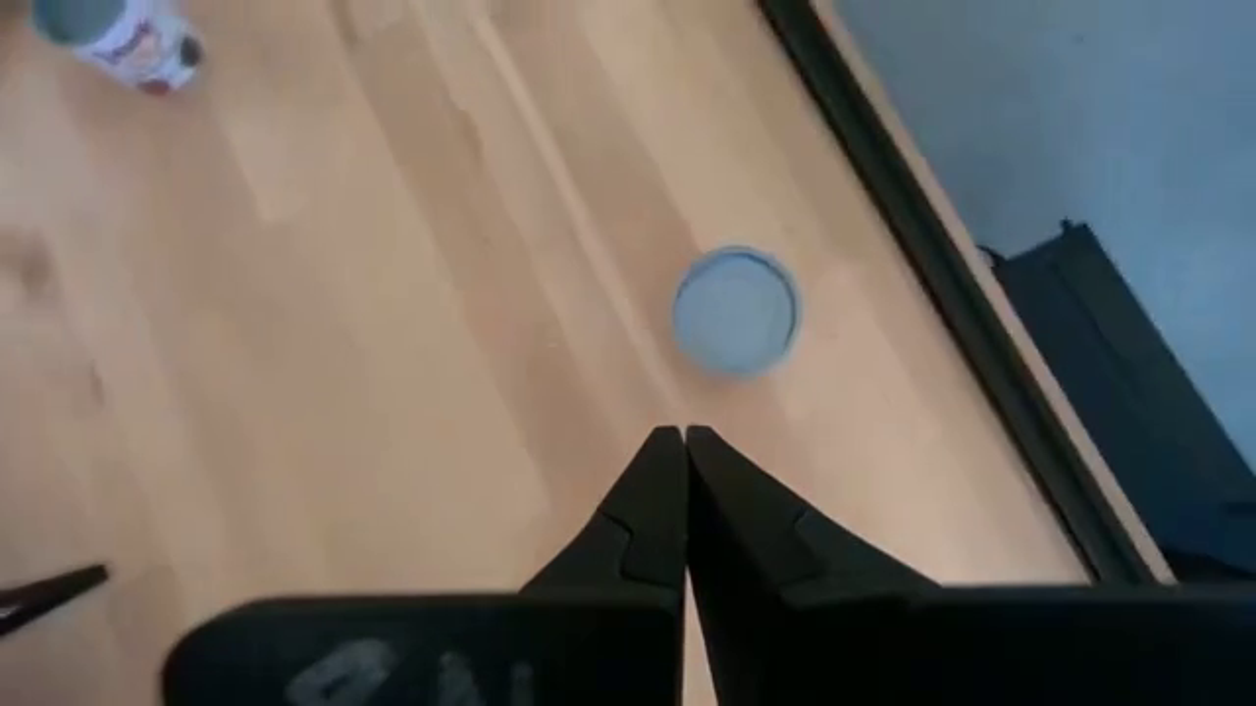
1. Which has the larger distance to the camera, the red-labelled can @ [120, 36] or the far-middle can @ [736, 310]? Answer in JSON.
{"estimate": "red-labelled can"}
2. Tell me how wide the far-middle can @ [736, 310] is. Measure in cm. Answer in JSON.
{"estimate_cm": 6.1}
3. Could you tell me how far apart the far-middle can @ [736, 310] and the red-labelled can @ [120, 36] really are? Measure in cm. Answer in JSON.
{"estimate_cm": 39.2}
